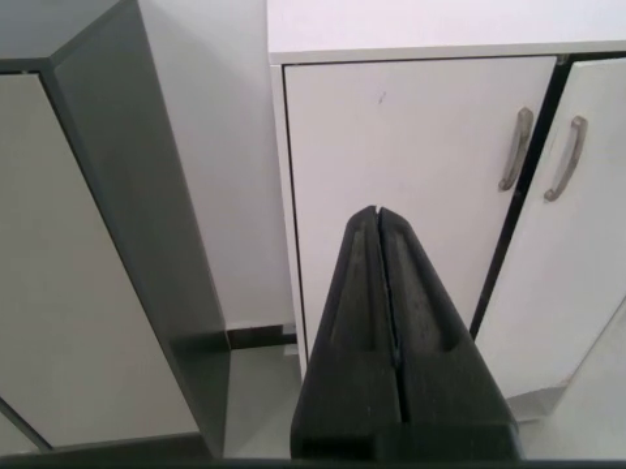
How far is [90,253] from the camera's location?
1.490 feet

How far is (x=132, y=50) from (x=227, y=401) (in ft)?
2.336

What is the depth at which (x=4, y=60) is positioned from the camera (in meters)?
0.336

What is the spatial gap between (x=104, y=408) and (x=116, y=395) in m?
0.046

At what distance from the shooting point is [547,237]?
1.628 feet

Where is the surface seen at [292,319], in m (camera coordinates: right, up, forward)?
(-0.043, -0.194, 0.979)

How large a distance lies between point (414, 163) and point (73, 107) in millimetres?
298

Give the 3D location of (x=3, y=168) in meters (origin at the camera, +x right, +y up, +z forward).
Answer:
(-0.263, 0.056, 0.387)

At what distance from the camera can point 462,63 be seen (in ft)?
1.149

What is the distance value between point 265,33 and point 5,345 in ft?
1.682

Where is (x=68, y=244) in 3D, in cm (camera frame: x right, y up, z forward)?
(-24.2, -1.0, 44.5)

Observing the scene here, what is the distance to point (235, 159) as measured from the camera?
70.4 cm

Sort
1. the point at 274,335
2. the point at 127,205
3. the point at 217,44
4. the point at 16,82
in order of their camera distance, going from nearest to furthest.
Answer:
the point at 16,82
the point at 127,205
the point at 217,44
the point at 274,335

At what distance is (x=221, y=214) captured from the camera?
772 millimetres

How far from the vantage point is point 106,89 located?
0.436m

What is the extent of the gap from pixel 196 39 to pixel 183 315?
1.270ft

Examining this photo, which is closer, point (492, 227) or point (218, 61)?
point (492, 227)

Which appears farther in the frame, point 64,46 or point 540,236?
point 540,236

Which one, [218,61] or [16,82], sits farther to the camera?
[218,61]

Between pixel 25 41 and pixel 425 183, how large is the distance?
0.370 meters

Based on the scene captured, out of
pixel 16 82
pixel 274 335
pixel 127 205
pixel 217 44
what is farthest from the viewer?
pixel 274 335

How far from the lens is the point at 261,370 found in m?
0.974

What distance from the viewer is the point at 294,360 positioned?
3.255 feet
